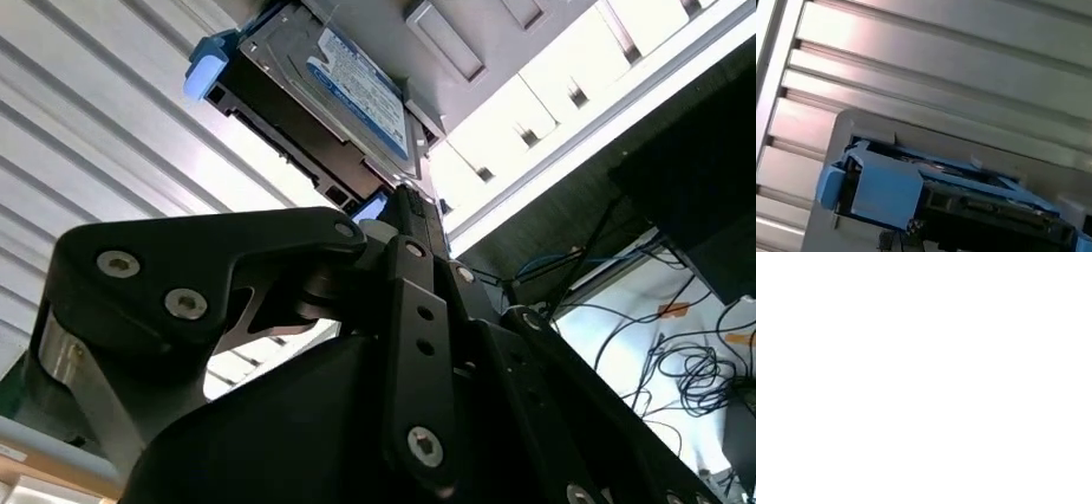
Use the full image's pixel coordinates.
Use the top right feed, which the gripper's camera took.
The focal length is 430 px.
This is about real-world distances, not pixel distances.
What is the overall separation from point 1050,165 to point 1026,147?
0.022 metres

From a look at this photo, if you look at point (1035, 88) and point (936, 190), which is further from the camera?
point (1035, 88)

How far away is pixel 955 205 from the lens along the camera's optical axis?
18.9cm

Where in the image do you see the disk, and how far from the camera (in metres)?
(984, 199), 0.195 metres

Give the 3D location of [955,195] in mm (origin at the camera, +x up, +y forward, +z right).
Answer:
(-29, 189, 13)

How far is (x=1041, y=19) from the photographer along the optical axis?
1.117 ft

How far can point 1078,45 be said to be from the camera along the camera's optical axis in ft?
1.128

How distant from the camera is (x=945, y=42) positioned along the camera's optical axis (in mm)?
337

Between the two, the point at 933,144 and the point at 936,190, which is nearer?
the point at 936,190

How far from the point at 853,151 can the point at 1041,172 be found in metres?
0.179

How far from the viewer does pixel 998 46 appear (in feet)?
1.116

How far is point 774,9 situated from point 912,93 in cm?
12.9

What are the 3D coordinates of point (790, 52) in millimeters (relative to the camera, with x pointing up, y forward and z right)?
(59, 330, -106)

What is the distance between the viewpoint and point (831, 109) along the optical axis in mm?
335

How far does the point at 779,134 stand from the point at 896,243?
0.684 feet

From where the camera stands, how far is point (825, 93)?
0.334 m

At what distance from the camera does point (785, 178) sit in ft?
1.099
